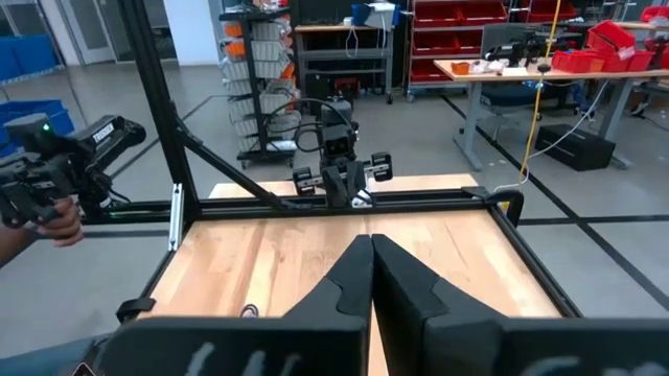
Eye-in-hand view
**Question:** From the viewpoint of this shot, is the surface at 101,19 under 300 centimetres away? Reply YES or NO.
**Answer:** NO

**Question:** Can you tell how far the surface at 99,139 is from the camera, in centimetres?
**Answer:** around 83.6 centimetres

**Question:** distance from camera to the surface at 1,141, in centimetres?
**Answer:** around 280.8 centimetres

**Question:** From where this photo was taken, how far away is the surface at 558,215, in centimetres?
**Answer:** around 212.3 centimetres

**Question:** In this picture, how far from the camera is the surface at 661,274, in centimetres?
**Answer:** around 166.2 centimetres

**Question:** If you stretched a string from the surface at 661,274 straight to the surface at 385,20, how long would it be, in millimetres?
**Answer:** around 3260 millimetres

